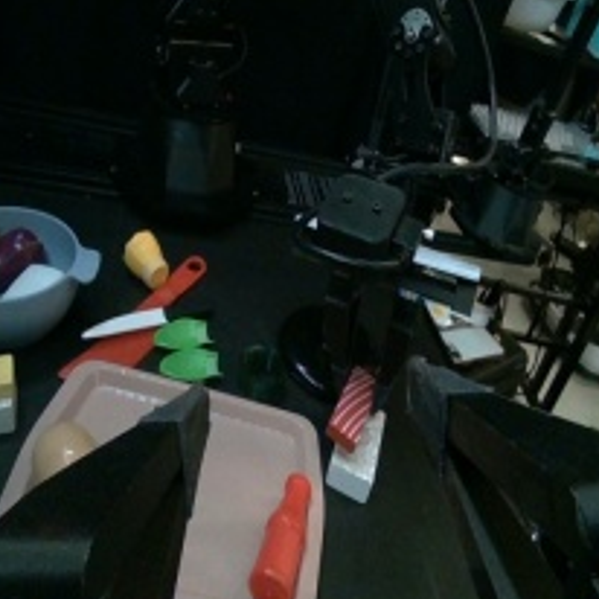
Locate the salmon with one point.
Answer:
(356,408)

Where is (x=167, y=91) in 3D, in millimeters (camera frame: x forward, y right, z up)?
(544, -156, 184)

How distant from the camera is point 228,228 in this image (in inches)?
22.99

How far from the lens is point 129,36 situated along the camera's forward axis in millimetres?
676

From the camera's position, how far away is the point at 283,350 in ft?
1.452

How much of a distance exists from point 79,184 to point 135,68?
20.5cm

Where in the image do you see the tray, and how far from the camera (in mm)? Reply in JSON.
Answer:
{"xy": [204, 516], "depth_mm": 325}

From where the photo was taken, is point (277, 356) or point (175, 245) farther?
point (175, 245)

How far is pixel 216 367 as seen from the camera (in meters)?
0.413

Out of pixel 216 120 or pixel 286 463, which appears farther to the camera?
pixel 216 120

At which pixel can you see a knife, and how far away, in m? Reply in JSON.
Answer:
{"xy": [135, 321], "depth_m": 0.422}

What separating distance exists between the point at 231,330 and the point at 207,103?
22.6 cm

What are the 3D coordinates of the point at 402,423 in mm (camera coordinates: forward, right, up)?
(435, 99, -89)

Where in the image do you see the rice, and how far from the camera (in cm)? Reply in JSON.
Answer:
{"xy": [350, 469], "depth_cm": 35.6}

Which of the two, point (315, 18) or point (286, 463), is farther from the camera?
point (315, 18)

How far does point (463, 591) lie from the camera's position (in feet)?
1.103

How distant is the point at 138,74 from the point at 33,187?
0.236 m

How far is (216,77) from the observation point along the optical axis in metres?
0.554

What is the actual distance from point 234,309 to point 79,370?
161 millimetres

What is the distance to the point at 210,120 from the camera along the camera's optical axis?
0.551 m

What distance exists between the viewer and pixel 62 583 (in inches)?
2.69
